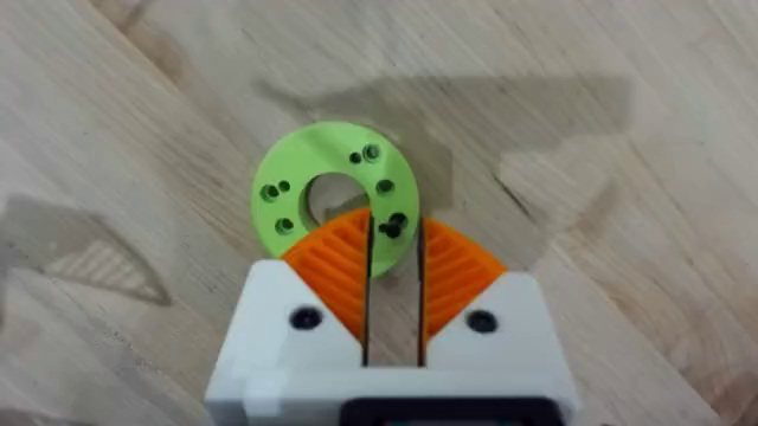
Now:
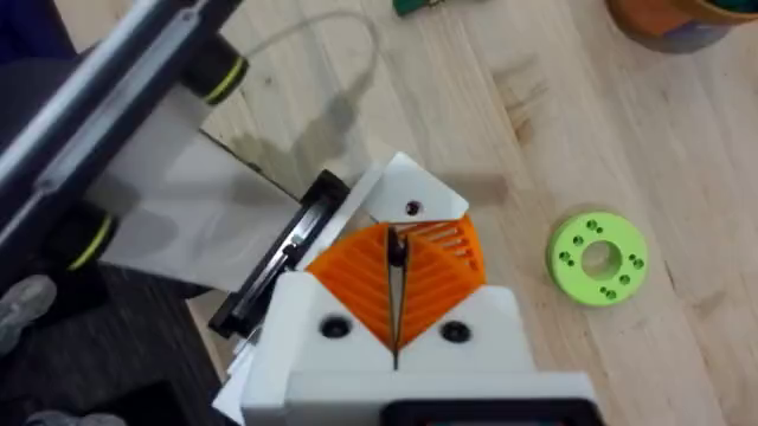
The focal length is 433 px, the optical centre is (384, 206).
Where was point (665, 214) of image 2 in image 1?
[460, 101]
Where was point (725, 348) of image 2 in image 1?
[645, 273]
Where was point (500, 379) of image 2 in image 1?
on the gripper
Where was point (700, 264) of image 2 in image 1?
[552, 157]
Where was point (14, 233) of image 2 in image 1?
out of view
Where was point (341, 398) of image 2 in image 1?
moved
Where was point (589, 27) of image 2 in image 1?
out of view
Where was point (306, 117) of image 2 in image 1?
out of view
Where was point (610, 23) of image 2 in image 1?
out of view
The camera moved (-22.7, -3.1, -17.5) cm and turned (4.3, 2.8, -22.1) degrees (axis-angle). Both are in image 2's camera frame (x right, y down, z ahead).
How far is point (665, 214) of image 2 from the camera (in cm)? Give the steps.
Same point in image 1: (460, 101)
Lens distortion: small
Corrected for the turn = (460, 101) rotated by (-4.3, -2.8, 22.1) degrees = (465, 166)
Shift in x = 465 - 665 = -200 px
Pixels from centre = 465 - 384 = 81 px
Depth = (focal length * move right - pixels from centre * move ahead) / shift = (433 * (-22.7) - 81 * (-17.5)) / (-200) = (-9829.1 - (-1417.5)) / (-200) = -8411.6 / (-200) = 42.1 cm
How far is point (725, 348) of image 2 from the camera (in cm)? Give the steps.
Same point in image 1: (645, 273)
Lens distortion: small
Corrected for the turn = (645, 273) rotated by (-4.3, -2.8, 22.1) degrees = (573, 393)
Shift in x = 573 - 725 = -152 px
Pixels from centre = 573 - 384 = 189 px
Depth = (focal length * move right - pixels from centre * move ahead) / shift = (433 * (-22.7) - 189 * (-17.5)) / (-152) = (-9829.1 - (-3307.5)) / (-152) = -6521.6 / (-152) = 42.9 cm
